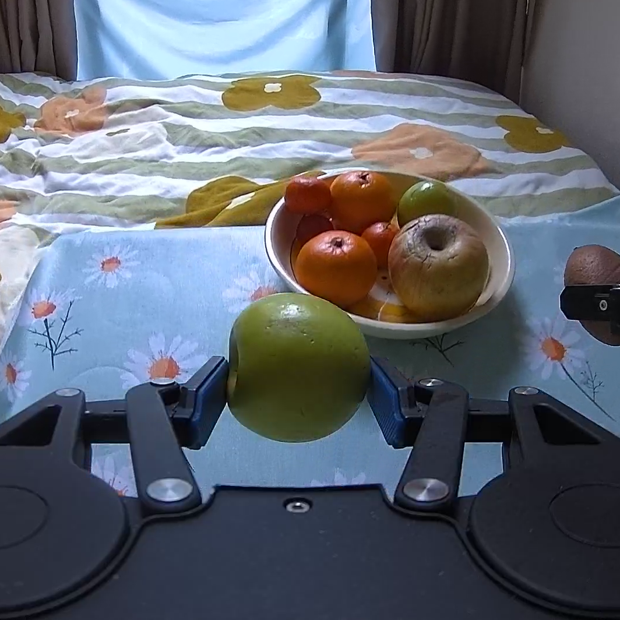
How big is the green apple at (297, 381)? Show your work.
Actual size ≈ 4.7 cm
Edges: (295, 441), (302, 294)
Size in the image = √((302 − 295)² + (441 − 294)²) = 147 px
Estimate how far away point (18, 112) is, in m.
1.051
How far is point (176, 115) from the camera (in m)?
1.000
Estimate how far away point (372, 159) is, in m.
0.853
